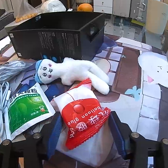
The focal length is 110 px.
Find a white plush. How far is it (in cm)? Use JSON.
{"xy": [73, 73], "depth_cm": 14.5}
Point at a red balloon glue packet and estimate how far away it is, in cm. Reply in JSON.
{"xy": [84, 121], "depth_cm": 10.3}
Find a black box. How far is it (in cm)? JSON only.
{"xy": [59, 41], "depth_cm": 14.3}
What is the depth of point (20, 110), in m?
0.118
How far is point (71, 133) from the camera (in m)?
0.101
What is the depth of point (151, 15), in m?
0.250
